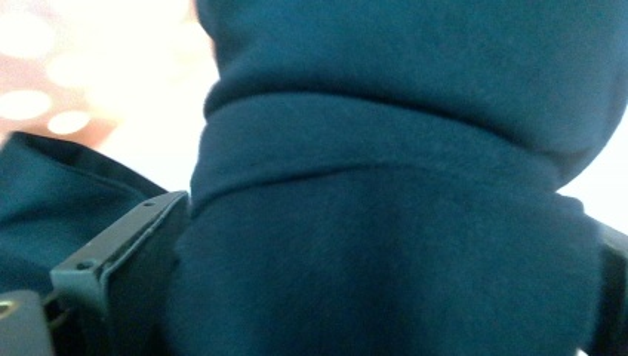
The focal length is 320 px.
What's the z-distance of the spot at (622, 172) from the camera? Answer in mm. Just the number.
131
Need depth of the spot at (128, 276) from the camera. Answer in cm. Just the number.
6.2
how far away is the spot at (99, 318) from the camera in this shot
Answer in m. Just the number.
0.056
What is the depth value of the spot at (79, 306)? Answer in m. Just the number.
0.055
